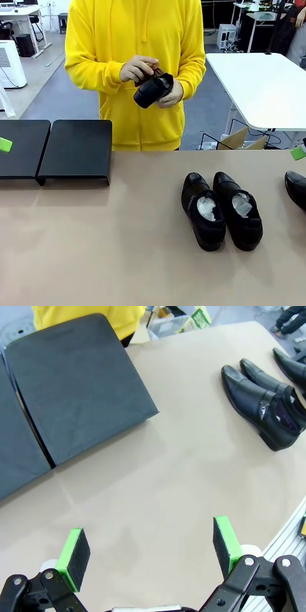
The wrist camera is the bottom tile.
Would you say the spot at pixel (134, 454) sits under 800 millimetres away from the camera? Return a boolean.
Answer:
True
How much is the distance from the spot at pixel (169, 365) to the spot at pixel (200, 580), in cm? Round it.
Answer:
Approx. 51 centimetres.
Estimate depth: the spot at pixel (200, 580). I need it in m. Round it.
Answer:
Approx. 0.42 metres.
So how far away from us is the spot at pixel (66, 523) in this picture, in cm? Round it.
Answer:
Approx. 38 centimetres.
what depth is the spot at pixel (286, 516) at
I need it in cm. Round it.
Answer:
Approx. 52 centimetres.
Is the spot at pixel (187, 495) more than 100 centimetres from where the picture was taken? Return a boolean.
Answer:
False
